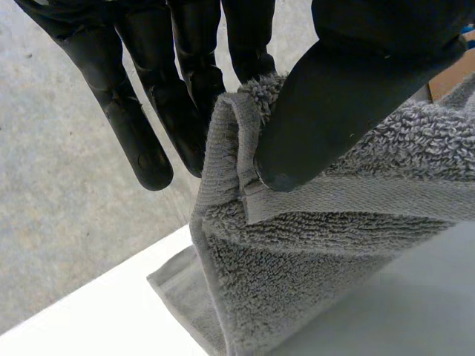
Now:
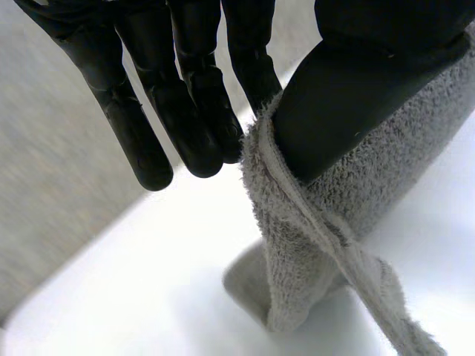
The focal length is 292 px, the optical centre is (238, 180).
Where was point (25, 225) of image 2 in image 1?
out of view
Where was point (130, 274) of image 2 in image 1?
[73, 338]
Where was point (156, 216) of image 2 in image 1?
[128, 280]
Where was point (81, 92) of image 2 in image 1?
[88, 149]
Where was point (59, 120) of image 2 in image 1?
[61, 171]
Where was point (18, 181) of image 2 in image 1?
[3, 221]
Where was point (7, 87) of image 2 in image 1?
[24, 136]
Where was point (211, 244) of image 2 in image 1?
[164, 310]
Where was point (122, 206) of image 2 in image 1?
[101, 267]
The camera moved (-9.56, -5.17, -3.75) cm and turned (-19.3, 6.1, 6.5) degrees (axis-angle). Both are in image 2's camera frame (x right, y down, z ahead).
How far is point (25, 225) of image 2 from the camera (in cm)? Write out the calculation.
In image 1: out of view, so can't triangulate
Estimated depth ≈ 59.9 cm
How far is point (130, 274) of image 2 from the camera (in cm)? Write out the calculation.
In image 1: (73, 338)
Lens distortion: small
With the camera's turn undone = (73, 338) rotated by (19.3, -6.1, -6.5) degrees = (66, 250)
Parallax in x = 66 − 130 = -64 px
Pixels from centre = 66 − 238 = -172 px
Depth = (focal length × move right − pixels from centre × move ahead) ÷ parallax = (292 × (-9.56) − (-172) × (-3.75)) ÷ (-64) = (-2791.52 − 645) ÷ (-64) = -3436.52 ÷ (-64) = 53.7 cm
